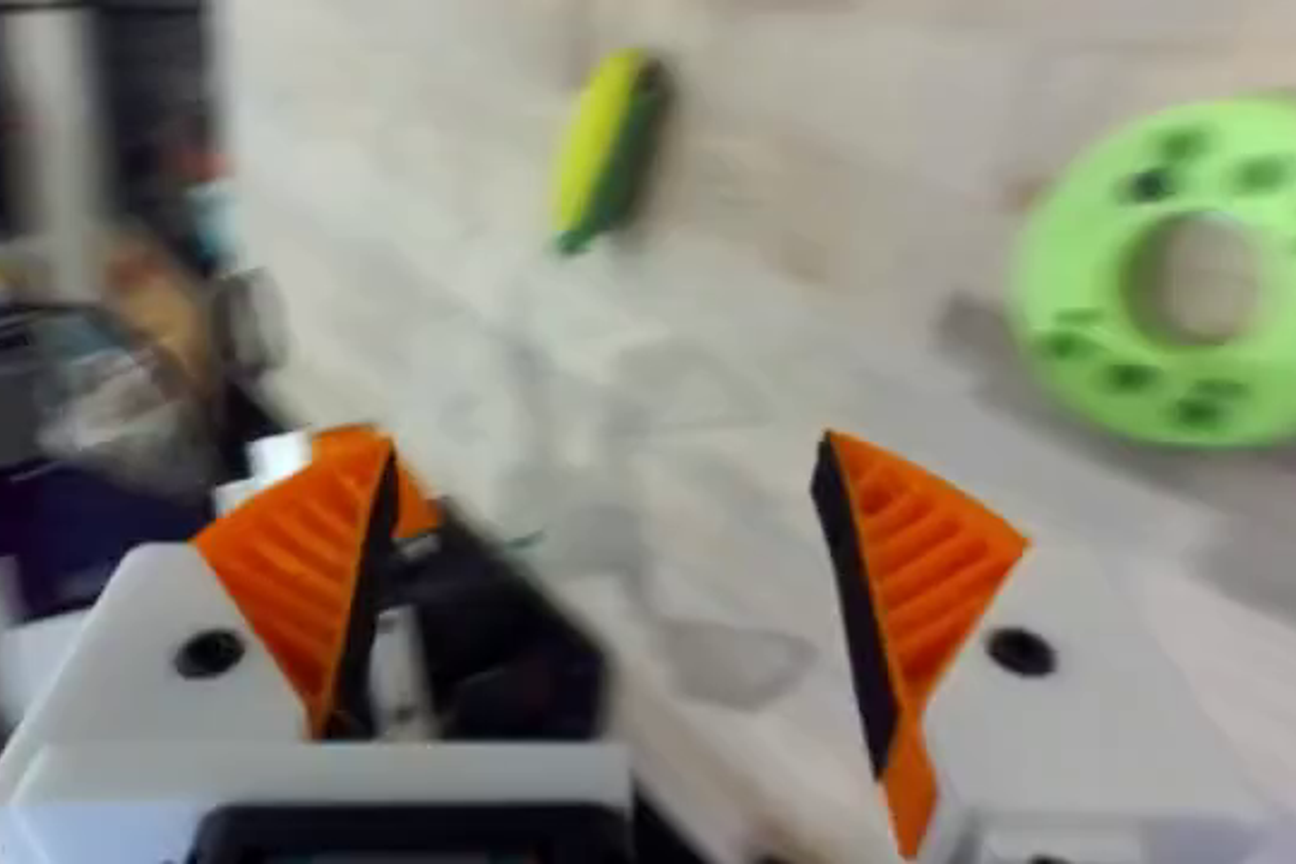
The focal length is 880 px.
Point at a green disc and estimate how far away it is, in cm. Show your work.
Position in the image: (1239, 159)
Opposite edges: (1179, 109), (1179, 442)
Span in the image = 442 - 109 = 333 px
Physical span: about 8.6 cm
Depth = focal length * physical span / span in the image = 880 * 8.6 / 333 = 22.7 cm
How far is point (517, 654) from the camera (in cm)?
55.9
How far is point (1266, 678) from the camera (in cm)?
25.2
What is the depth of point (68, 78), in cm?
188.5
